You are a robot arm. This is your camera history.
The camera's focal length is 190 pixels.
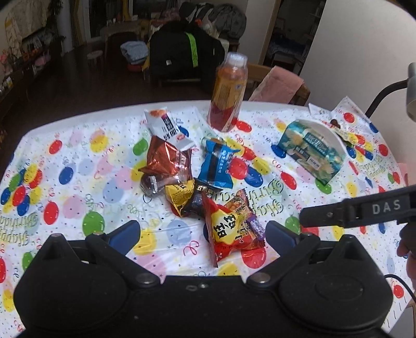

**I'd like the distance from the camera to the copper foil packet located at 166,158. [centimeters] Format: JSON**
{"estimate_cm": 32.3}

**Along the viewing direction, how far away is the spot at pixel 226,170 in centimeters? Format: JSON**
{"estimate_cm": 34.9}

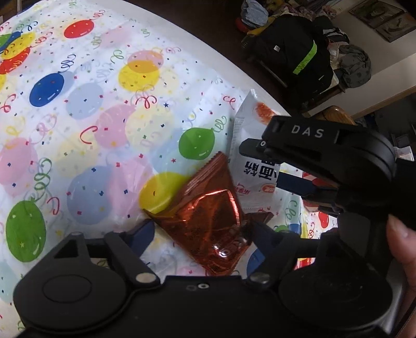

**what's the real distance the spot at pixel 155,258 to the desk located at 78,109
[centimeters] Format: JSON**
{"estimate_cm": 15.5}

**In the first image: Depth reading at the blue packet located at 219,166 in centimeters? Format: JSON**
{"estimate_cm": 34.8}

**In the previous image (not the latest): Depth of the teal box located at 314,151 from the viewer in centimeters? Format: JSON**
{"estimate_cm": 37.6}

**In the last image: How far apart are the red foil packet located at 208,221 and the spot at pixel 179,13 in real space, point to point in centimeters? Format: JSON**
{"estimate_cm": 192.6}

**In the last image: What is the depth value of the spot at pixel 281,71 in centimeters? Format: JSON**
{"estimate_cm": 136.3}

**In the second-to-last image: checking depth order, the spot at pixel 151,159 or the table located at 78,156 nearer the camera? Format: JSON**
{"estimate": "spot at pixel 151,159"}

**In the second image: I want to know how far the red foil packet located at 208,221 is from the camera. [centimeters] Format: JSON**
{"estimate_cm": 14.7}

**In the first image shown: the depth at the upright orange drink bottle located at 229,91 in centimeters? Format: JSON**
{"estimate_cm": 37.1}

